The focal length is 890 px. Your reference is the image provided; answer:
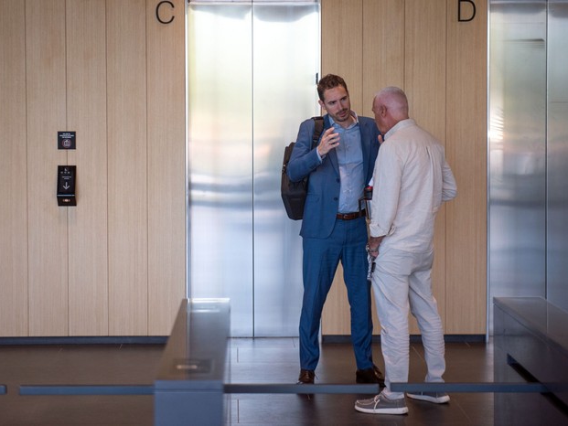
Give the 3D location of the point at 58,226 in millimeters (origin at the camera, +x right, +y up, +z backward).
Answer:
(-1689, -100, -6680)

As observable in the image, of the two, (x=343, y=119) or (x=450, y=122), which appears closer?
(x=343, y=119)

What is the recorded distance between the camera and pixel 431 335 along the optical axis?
4938 millimetres

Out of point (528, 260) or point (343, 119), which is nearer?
point (343, 119)

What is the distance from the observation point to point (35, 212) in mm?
6663

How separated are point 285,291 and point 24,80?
2526mm

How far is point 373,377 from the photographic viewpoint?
17.5 feet

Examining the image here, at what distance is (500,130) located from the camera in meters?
6.78

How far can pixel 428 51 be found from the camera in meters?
6.67

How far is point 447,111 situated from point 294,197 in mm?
1880

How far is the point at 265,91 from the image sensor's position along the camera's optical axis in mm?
6854

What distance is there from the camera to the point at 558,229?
690 centimetres

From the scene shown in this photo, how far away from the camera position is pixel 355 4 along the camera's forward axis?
6.63 meters

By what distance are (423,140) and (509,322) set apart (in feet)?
5.54

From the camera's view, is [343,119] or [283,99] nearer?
[343,119]

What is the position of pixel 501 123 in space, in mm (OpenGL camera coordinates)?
(1669, 684, -6778)

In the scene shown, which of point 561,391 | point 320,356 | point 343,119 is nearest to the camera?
point 561,391

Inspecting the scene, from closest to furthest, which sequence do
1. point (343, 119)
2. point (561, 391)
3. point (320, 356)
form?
1. point (561, 391)
2. point (343, 119)
3. point (320, 356)

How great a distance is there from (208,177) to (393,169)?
2486mm

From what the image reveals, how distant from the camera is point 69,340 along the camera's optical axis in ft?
22.1

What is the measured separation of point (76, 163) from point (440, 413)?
3348 millimetres

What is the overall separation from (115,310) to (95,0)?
2.32 meters

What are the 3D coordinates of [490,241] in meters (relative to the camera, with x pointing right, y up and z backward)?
(1.59, -0.22, -6.79)
